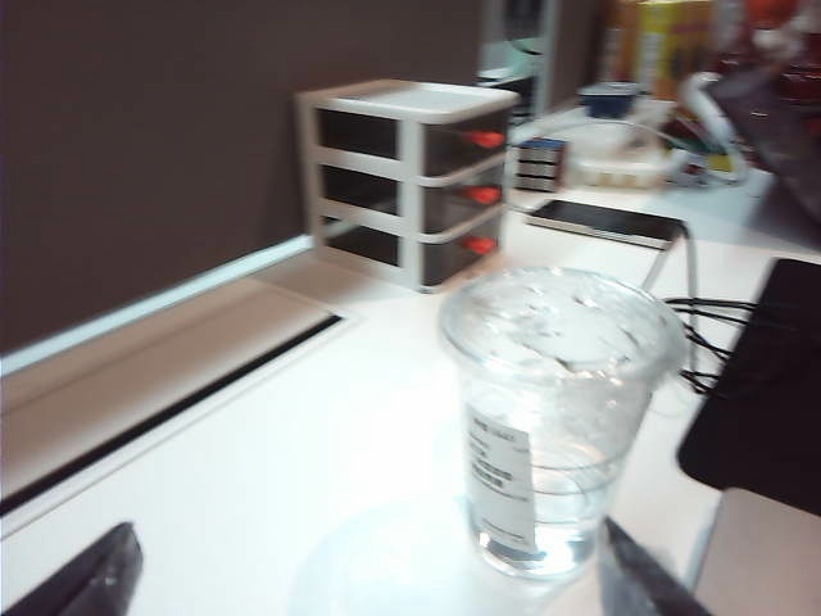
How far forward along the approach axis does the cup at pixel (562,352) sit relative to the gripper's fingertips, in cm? 11.0 centimetres
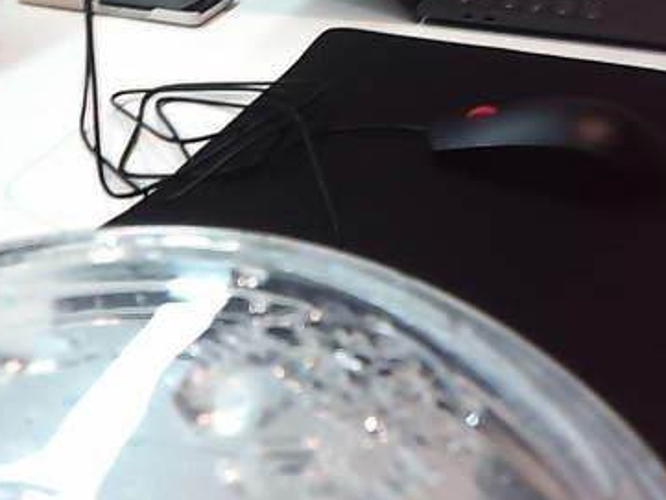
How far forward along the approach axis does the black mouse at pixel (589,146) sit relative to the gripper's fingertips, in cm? 27.4 centimetres
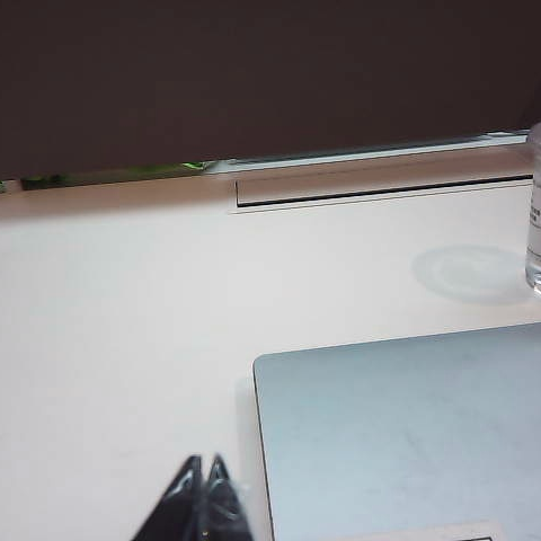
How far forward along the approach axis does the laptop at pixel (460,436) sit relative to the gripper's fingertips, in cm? 12.5 centimetres
